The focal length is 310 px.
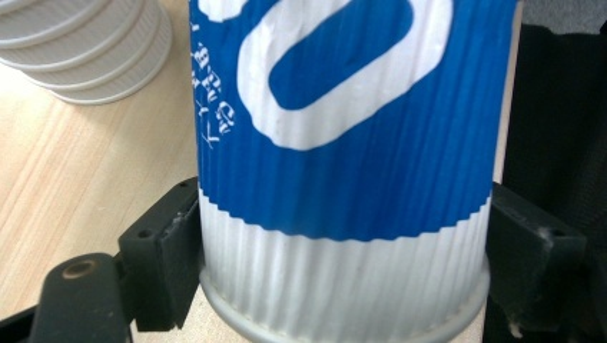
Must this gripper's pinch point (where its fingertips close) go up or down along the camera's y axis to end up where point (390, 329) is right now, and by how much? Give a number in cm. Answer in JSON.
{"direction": "down", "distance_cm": 2.1}

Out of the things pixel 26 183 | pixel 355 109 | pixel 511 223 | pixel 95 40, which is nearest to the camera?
pixel 355 109

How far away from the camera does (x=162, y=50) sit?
0.17 m

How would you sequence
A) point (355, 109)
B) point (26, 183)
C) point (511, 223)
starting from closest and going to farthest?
point (355, 109), point (511, 223), point (26, 183)

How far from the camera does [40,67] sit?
0.14 meters

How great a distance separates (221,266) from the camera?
0.209 feet

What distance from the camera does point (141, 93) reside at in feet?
0.55

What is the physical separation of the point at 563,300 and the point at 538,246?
0.01 m

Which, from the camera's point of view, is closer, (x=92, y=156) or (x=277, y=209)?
(x=277, y=209)

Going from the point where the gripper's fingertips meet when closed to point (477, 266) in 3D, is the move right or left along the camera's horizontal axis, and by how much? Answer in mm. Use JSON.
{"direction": "right", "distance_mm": 26}

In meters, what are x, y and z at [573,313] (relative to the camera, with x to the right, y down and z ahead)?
(0.053, 0.028, 0.061)

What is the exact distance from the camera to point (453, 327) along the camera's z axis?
6.1 cm

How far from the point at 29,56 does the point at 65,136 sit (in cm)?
4.5

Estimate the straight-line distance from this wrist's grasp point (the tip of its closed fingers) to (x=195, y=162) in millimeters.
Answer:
76

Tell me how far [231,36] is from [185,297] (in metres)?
0.06

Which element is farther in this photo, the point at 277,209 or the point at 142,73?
the point at 142,73

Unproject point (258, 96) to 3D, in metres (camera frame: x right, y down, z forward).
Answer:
(-0.007, -0.012, 0.048)

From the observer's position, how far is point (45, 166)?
6.18 inches

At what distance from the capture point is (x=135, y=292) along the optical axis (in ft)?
0.21

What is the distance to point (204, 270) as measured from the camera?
7.4cm

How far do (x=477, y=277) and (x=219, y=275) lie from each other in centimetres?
5.5

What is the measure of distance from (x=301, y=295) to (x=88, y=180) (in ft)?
0.48

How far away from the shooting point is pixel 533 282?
0.204 ft

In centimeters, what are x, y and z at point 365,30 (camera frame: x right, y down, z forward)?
(0.8, -1.9, 4.2)

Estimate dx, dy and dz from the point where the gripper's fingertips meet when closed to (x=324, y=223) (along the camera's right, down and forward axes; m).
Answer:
(-0.006, 0.001, -0.063)
